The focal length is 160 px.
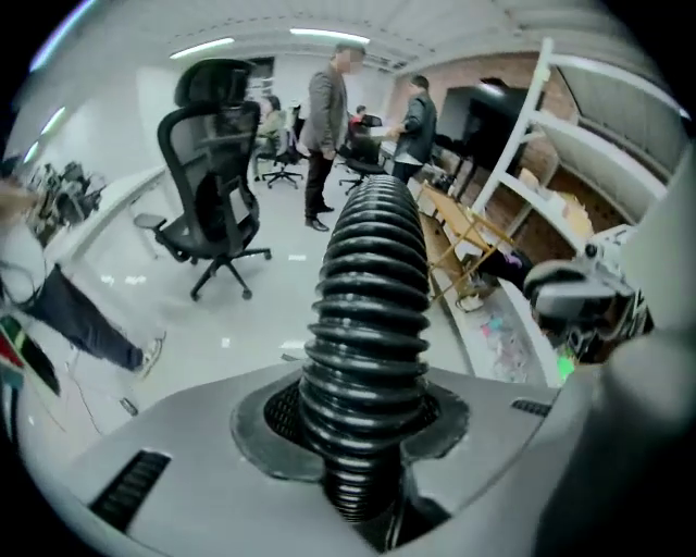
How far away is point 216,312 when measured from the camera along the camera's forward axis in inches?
35.63

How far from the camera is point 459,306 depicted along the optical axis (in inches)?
43.35

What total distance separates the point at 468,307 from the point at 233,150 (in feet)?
5.508

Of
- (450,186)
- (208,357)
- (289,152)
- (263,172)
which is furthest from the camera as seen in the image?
(263,172)

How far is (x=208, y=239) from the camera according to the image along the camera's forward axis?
2.033ft

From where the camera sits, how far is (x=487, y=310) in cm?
108.7

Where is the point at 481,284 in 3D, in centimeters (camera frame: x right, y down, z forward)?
(98.2, 6.4, 103.6)

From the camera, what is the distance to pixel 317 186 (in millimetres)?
1433

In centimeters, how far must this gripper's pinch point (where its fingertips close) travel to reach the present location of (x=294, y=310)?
104.4

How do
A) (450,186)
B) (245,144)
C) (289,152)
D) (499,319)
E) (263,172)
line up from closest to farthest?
(245,144)
(499,319)
(450,186)
(289,152)
(263,172)

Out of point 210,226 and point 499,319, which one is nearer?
point 210,226

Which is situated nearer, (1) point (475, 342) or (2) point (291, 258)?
(1) point (475, 342)

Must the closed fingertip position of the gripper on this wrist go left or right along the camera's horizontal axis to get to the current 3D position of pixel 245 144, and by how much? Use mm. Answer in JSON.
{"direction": "left", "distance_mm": 500}

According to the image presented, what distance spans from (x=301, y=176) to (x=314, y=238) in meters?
1.702

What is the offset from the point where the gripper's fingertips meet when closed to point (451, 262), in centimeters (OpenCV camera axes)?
(66.5, -14.0, 87.0)

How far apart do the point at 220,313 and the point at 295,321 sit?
51.5 centimetres

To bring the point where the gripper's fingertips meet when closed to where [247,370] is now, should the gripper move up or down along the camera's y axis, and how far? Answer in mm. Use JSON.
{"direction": "down", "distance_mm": 478}

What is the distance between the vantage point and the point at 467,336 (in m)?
1.003

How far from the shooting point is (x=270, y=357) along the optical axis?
84.2 centimetres

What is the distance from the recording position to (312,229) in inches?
65.32

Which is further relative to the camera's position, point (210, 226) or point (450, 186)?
point (450, 186)

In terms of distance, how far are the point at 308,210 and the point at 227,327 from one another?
4.159 feet

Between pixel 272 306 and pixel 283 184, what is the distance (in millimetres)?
2075

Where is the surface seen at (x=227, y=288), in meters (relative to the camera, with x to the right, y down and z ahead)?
(-0.881, 0.094, 1.031)

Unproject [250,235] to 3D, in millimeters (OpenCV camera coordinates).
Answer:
(-589, -241, 880)

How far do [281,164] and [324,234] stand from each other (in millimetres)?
1691

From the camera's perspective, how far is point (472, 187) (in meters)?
1.493
